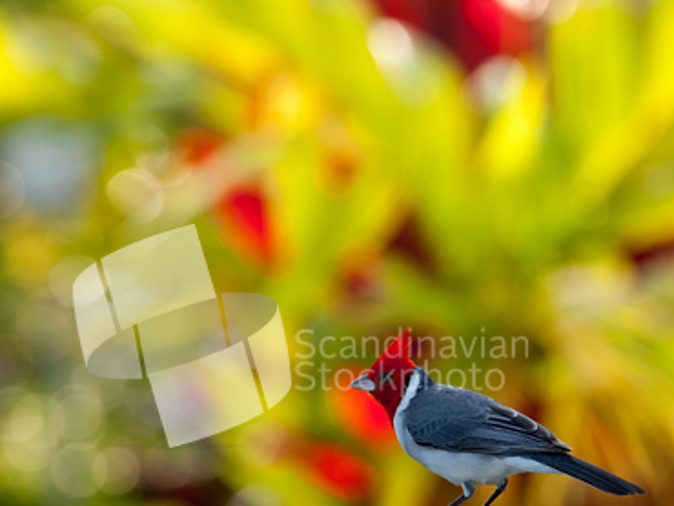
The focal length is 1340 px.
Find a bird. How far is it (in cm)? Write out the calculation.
Location: (469, 432)
Edges: (359, 377), (640, 494)
Size in pixels = √((640 − 359)² + (494 − 377)²) = 304 px
True size ≈ 17.5 cm
Distance = focal length × true size / size in pixels = 1340 × 17.5 / 304 = 77.1 cm
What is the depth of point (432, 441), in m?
0.775
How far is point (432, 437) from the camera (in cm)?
77.6
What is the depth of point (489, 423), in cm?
75.8
